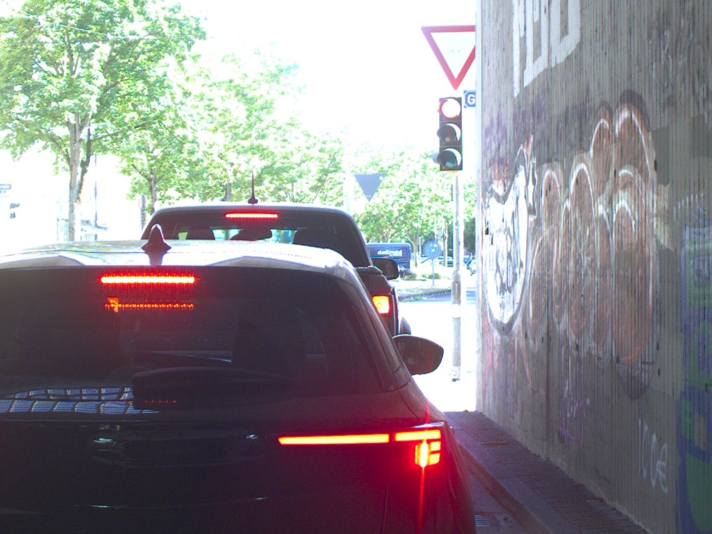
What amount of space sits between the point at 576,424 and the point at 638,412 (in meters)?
1.92

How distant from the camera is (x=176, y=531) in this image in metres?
4.31

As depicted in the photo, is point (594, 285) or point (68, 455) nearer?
point (68, 455)

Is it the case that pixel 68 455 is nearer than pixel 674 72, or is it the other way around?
pixel 68 455

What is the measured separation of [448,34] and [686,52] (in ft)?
38.0

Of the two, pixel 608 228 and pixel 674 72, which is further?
pixel 608 228

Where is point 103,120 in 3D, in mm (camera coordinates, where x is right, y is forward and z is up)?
(-8180, 57653, 4702)

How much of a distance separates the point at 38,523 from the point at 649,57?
5.62m

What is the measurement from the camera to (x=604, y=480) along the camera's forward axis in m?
10.5

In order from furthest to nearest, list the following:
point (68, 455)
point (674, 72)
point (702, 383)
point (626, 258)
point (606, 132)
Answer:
point (606, 132), point (626, 258), point (674, 72), point (702, 383), point (68, 455)

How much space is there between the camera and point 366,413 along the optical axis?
445 cm

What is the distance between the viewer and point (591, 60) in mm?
10851

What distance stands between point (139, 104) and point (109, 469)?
58.9 m

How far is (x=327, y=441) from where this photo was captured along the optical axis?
4.37 m

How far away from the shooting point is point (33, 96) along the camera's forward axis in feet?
174

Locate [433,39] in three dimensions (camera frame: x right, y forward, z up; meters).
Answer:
(0.84, 19.38, 2.45)

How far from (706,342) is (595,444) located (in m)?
2.86

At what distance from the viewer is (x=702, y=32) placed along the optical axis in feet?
26.2

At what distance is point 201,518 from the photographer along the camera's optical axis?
4.29 metres

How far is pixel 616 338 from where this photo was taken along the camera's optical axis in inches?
398

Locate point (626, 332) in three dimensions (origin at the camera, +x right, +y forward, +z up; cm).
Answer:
(148, 981, -36)

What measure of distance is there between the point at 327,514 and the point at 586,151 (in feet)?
22.9

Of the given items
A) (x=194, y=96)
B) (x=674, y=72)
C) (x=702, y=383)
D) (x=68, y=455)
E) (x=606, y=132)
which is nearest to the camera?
(x=68, y=455)
